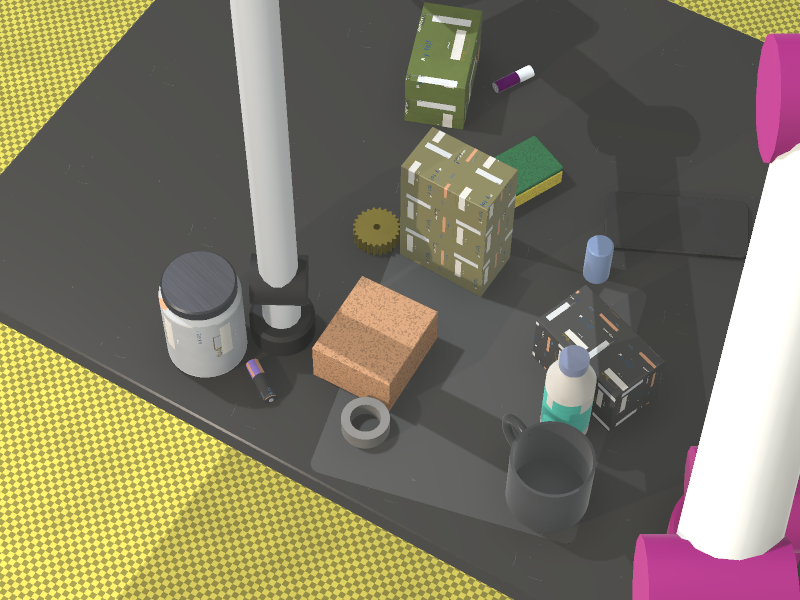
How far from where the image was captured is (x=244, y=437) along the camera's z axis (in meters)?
1.973

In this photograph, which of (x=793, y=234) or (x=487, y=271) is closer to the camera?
(x=793, y=234)

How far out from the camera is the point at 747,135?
219.4cm

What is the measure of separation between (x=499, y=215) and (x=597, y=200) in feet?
0.659

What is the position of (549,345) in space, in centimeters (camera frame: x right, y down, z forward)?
(15.5, 4.7, 197.8)

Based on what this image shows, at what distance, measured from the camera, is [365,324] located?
198.5 centimetres

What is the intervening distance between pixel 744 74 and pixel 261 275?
2.205 ft

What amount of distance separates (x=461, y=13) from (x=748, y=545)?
0.969 metres

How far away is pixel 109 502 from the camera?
8.683ft

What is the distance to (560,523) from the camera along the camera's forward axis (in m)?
1.901

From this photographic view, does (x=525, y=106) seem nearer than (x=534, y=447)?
No

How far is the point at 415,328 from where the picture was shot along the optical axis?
6.506 ft

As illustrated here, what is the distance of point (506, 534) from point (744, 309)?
56.0 centimetres

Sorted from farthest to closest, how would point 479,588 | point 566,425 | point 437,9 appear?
1. point 479,588
2. point 437,9
3. point 566,425

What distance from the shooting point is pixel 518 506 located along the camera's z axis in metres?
1.900

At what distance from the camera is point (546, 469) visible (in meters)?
1.951

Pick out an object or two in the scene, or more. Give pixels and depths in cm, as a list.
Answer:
- box (375, 342): 197.3 cm
- battery (261, 381): 199.4 cm

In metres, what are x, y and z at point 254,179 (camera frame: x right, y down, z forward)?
(-0.136, -0.113, 1.783)
